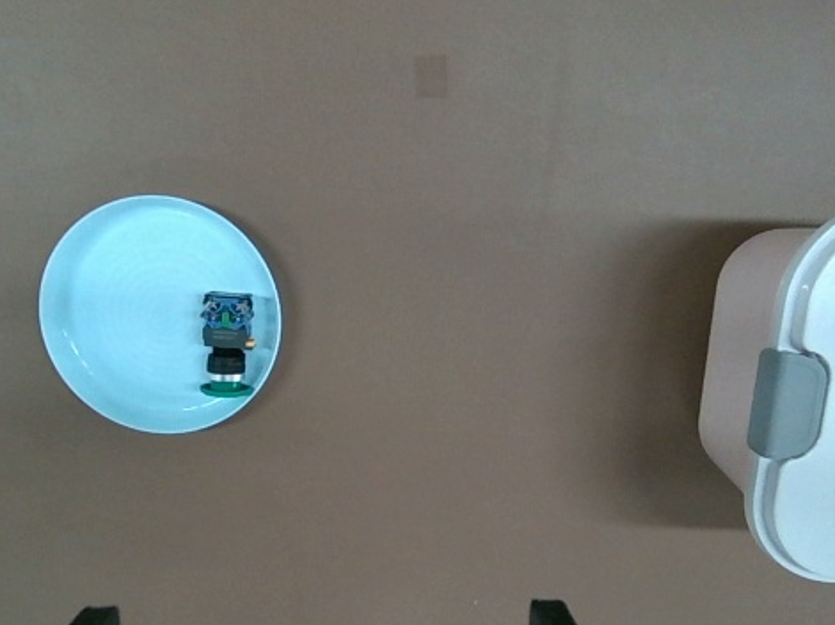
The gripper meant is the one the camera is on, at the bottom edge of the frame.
### how far up or down should you move the gripper, in its own frame, to line up on the blue plate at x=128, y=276?
Up: 9.0 cm

### How much more must the gripper move forward for its fingers to be level with the blue plate?
37.5 cm

### How far sideways must you move the gripper to be aligned with the blue plate?
Left: 17.9 cm

